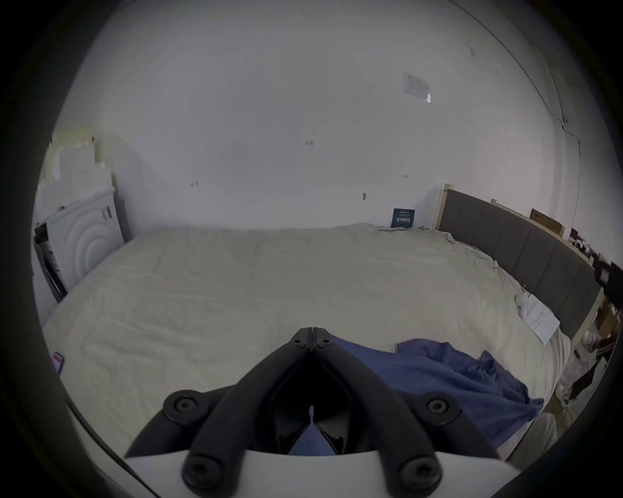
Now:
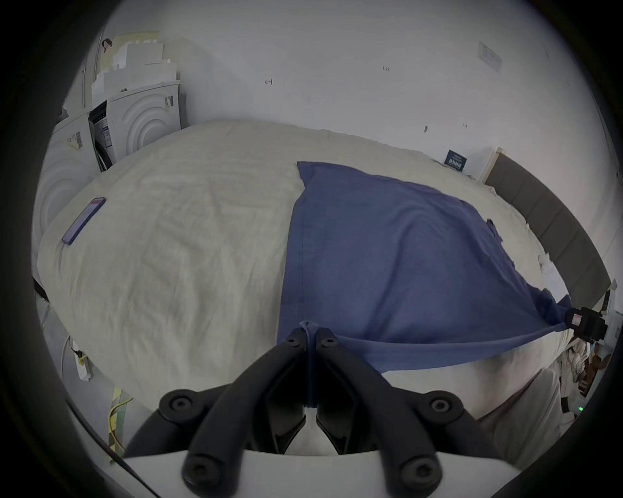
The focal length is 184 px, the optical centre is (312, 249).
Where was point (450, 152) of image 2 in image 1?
[395, 210]
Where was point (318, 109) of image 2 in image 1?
[245, 205]
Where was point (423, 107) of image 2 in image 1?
[356, 172]
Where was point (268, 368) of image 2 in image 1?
on the gripper
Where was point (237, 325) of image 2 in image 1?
out of view
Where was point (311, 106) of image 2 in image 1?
[237, 203]
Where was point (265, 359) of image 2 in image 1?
on the gripper
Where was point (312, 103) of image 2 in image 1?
[237, 199]
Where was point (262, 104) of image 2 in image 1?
[188, 207]
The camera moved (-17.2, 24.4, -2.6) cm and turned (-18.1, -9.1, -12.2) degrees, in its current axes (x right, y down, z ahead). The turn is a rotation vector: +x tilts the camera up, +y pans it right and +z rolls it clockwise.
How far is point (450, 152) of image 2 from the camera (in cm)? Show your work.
Same point in image 1: (395, 210)
Lens distortion: too large to triangulate
Estimated depth ≈ 90.3 cm
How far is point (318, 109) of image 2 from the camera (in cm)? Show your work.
Same point in image 1: (245, 205)
Lens distortion: too large to triangulate
Estimated depth ≈ 88.1 cm
